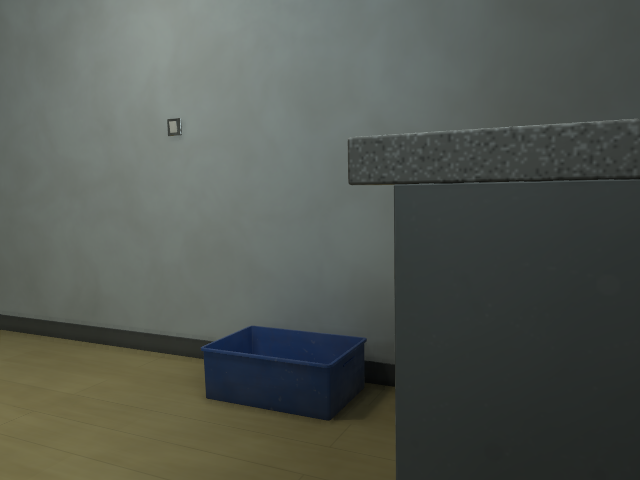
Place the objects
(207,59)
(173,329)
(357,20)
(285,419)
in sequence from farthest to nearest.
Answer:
(173,329) → (207,59) → (357,20) → (285,419)

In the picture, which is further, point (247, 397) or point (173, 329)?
point (173, 329)

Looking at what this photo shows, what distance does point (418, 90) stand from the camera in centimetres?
219.0

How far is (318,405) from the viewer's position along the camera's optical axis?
2.026m

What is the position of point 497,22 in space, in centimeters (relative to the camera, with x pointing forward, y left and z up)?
(203.8, -67.2, 82.4)

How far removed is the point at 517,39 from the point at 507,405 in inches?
75.71

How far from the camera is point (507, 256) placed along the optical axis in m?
0.399

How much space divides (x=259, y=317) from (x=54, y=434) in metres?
1.004

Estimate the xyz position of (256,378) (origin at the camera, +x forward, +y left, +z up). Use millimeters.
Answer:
(2135, 252, -549)

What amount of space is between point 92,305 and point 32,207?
728 millimetres

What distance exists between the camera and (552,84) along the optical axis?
6.489ft

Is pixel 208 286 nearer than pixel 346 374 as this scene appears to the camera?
No

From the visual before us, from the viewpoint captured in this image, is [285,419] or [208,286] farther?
[208,286]

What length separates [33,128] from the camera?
3.184 metres

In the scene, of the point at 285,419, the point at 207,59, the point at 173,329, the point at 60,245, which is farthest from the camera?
the point at 60,245

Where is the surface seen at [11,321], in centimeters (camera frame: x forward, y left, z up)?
(342.5, 196.4, -51.9)

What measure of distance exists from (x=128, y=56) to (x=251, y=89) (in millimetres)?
789

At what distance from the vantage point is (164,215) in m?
2.820

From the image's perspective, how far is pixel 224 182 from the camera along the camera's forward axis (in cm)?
263.9

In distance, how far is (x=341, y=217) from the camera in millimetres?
2389

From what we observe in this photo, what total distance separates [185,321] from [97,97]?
1.317m

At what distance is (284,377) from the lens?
2.078m

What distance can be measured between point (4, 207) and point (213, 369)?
2.049 m
